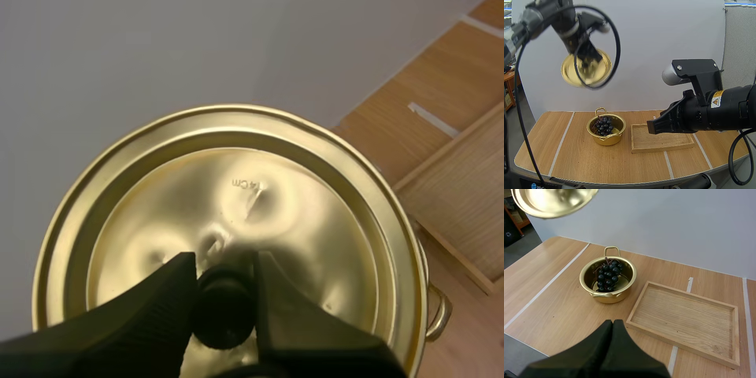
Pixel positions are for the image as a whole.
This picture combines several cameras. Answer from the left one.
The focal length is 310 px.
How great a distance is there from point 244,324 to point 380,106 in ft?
1.530

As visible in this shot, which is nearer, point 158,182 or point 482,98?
point 158,182

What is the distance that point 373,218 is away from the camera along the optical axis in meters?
0.136

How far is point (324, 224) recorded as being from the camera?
5.61 inches

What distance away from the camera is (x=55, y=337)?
0.200 ft

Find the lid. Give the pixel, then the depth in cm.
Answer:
(237, 198), 14.3 cm

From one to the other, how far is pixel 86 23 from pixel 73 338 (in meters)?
0.242

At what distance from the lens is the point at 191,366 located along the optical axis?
12.8 cm

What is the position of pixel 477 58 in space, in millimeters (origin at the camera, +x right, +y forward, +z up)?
(333, 456, 190)

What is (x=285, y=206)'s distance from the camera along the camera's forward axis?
0.143 metres

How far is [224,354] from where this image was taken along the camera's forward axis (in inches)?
5.06

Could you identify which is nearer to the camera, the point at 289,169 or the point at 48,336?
the point at 48,336

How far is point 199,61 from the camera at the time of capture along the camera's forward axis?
30.2cm

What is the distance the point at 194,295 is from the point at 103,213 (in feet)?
0.199

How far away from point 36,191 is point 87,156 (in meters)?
0.060

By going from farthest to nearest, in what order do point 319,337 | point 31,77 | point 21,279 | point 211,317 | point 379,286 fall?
point 21,279 > point 31,77 > point 379,286 > point 211,317 > point 319,337

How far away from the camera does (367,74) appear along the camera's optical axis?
18.29 inches

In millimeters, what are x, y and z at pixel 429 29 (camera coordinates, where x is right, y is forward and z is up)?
(267, 468, 239)
